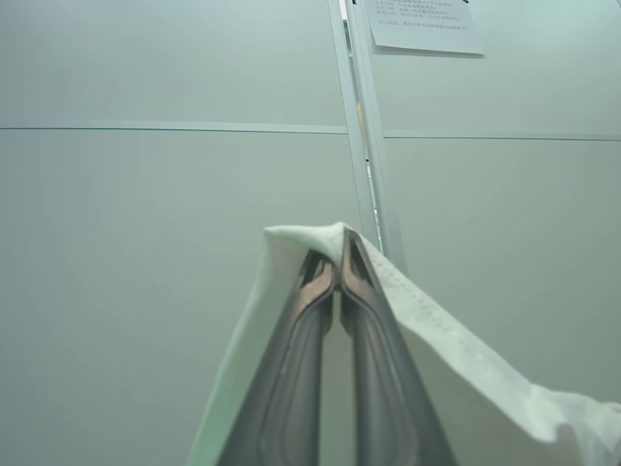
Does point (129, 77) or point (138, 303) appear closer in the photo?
point (138, 303)

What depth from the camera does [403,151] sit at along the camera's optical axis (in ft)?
1.692

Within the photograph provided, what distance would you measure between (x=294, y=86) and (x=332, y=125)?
0.089 m

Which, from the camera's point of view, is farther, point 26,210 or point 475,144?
point 475,144

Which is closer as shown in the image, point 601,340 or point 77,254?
point 77,254

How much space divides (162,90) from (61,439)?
47.5 centimetres

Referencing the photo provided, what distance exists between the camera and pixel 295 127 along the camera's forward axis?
47.9 centimetres

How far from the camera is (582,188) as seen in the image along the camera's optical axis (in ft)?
1.864

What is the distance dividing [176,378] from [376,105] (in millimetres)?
500

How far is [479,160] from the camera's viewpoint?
530 mm

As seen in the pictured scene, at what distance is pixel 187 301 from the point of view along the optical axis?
0.398 meters

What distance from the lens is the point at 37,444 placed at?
0.356 metres

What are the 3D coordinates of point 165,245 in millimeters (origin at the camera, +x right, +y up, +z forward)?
(-183, -16, 407)

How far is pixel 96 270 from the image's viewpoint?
39.8 cm

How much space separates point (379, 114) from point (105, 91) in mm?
433

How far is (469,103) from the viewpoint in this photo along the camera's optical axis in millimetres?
557

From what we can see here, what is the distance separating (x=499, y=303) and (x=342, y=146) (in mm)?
360

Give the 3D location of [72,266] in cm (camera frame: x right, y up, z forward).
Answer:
(-29.8, -4.2, 40.1)

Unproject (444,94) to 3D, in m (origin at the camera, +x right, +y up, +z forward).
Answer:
(0.247, 0.255, 0.556)

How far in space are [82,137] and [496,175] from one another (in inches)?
25.86

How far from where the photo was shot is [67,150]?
0.444 metres
